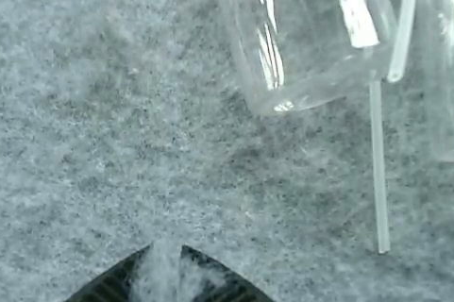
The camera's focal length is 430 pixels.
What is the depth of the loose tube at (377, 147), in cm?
13.8
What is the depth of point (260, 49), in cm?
14.0
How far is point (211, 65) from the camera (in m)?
0.14
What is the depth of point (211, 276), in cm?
11.6
